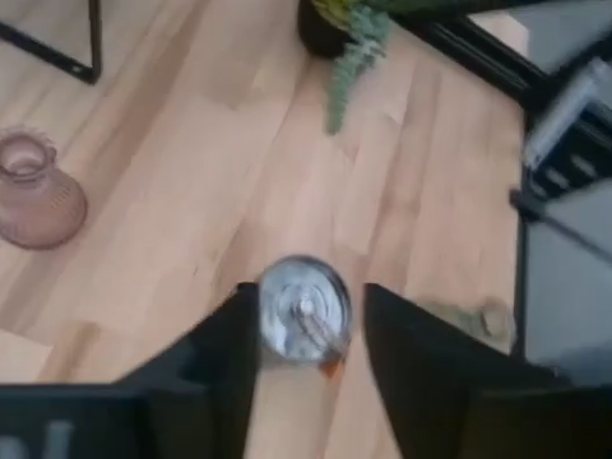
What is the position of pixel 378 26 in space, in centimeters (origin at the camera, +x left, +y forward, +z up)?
(-7.7, 45.0, 21.9)

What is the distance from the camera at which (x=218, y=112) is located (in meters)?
0.412

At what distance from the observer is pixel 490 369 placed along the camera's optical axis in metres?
0.064

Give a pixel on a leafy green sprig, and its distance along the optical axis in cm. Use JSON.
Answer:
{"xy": [357, 40], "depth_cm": 45.2}

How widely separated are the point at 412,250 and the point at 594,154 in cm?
44.9

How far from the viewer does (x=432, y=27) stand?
585 mm

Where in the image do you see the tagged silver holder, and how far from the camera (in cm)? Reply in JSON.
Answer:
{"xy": [302, 306], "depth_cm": 28.4}

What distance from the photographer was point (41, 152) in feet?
0.808

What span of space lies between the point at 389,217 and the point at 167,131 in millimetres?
249

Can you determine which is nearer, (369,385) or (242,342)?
(242,342)

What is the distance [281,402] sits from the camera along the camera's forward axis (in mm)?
345

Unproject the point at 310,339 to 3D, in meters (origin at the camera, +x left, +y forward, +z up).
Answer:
(-0.003, 0.280, -0.075)

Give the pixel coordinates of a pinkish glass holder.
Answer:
[33, 191]

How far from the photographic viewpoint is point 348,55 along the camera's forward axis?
0.472m

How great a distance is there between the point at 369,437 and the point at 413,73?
1.474 ft

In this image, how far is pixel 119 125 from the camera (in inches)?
14.24

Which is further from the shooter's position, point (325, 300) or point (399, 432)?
point (325, 300)

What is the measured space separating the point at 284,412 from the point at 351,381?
0.070 metres

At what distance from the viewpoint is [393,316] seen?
8.6cm

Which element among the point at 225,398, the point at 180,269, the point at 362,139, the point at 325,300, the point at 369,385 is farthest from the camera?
the point at 362,139
